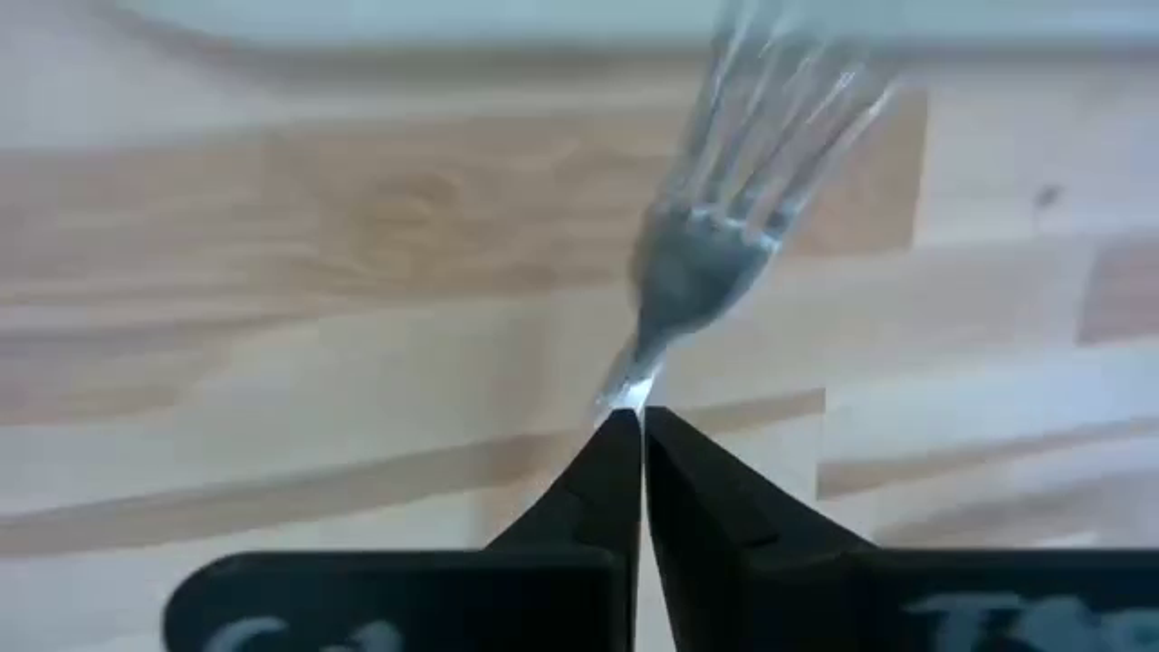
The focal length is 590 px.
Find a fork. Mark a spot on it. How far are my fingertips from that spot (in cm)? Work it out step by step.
Where the fingertips would meet: pixel (639, 435), depth ~ 11.0 cm
Fork: pixel (794, 96), depth ~ 15.1 cm
Ahead = object depth - fingertip depth = 15.1 - 11.0 = 4.1 cm
Right of the fingertips ~ 4.4 cm
Down from the fingertips ~ -8.0 cm
Total distance = sqrt(ahead**2 + right**2 + down**2) = sqrt(4.1**2 + 4.4**2 + (-8.0)**2) = 10.0 cm
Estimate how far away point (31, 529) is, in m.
0.143
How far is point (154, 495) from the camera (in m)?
0.147
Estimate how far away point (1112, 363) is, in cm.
21.3
